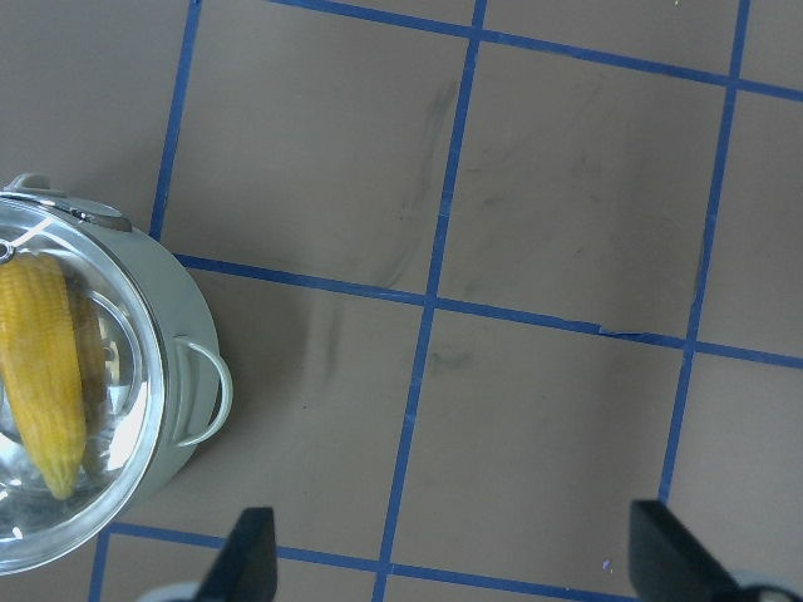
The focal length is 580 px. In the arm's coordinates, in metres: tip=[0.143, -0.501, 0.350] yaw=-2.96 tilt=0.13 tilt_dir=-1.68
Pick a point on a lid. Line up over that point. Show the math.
Lid: at (82, 376)
Going straight down, the gripper lands at: (405, 380)
Gap right in the picture ~ -0.241 m
Gap up in the picture ~ 0.014 m
Picture right, in the arm's axes = (cos(yaw), sin(yaw)) = (cos(-2.96), sin(-2.96)) = (-0.984, -0.181)
Picture up, in the arm's axes = (-sin(yaw), cos(yaw)) = (0.181, -0.984)
Move = gap right * picture right + gap up * picture up = -0.241 * (-0.984, -0.181) + 0.014 * (0.181, -0.984) = (0.240, 0.030) m
New position = tip + move = (0.143, -0.501) + (0.240, 0.030) = (0.383, -0.471) m
Distance to move = sqrt(0.240**2 + 0.030**2) = 0.242 m
Lined up already (within 0.02 m)? 0.242 >= 0.02, so no
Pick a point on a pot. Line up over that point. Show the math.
Pot: at (152, 404)
Going straight down, the gripper lands at: (405, 380)
Gap right in the picture ~ -0.168 m
Gap up in the picture ~ 0.000 m
Picture right, in the arm's axes = (cos(yaw), sin(yaw)) = (cos(-2.96), sin(-2.96)) = (-0.984, -0.181)
Picture up, in the arm's axes = (-sin(yaw), cos(yaw)) = (0.181, -0.984)
Move = gap right * picture right + gap up * picture up = -0.168 * (-0.984, -0.181) + 0.000 * (0.181, -0.984) = (0.165, 0.030) m
New position = tip + move = (0.143, -0.501) + (0.165, 0.030) = (0.308, -0.471) m
Distance to move = sqrt(0.165**2 + 0.030**2) = 0.168 m
Lined up already (within 0.02 m)? 0.168 >= 0.02, so no
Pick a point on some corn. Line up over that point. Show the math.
Corn: at (40, 373)
Going straight down, the gripper lands at: (405, 380)
Gap right in the picture ~ -0.260 m
Gap up in the picture ~ 0.019 m
Picture right, in the arm's axes = (cos(yaw), sin(yaw)) = (cos(-2.96), sin(-2.96)) = (-0.984, -0.181)
Picture up, in the arm's axes = (-sin(yaw), cos(yaw)) = (0.181, -0.984)
Move = gap right * picture right + gap up * picture up = -0.260 * (-0.984, -0.181) + 0.019 * (0.181, -0.984) = (0.259, 0.028) m
New position = tip + move = (0.143, -0.501) + (0.259, 0.028) = (0.402, -0.473) m
Distance to move = sqrt(0.259**2 + 0.028**2) = 0.261 m
Lined up already (within 0.02 m)? 0.261 >= 0.02, so no
